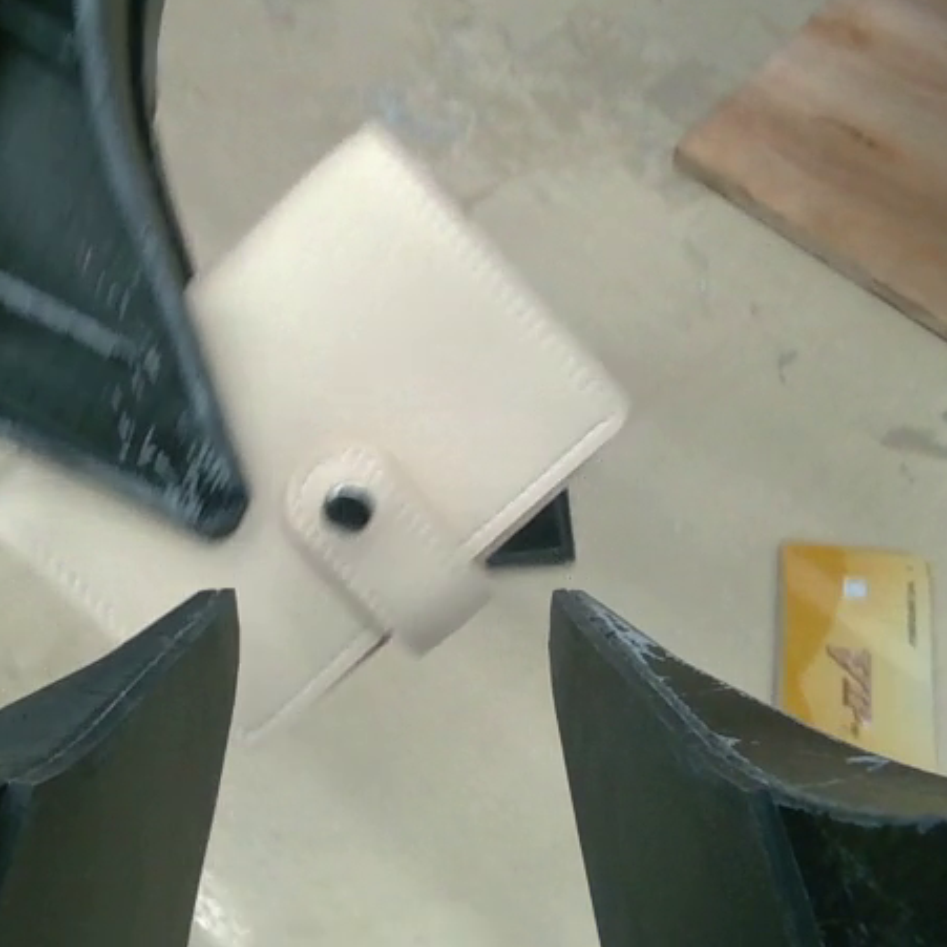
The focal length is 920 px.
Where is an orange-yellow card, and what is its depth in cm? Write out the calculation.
Location: (857, 649)
Endpoints: (780, 656), (931, 656)
Size in pixels = 931 - 780 = 151 px
Actual size ≈ 5.6 cm
Distance = focal length × actual size / size in pixels = 920 × 5.6 / 151 = 34.1 cm
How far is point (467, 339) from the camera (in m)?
0.18
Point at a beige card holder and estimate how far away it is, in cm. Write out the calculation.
Location: (425, 404)
Endpoints: (202, 345), (482, 605)
Size in pixels = √((482 - 202)² + (605 - 345)²) = 382 px
Actual size ≈ 7.7 cm
Distance = focal length × actual size / size in pixels = 920 × 7.7 / 382 = 18.5 cm
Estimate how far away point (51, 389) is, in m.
0.16
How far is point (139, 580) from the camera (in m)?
0.18
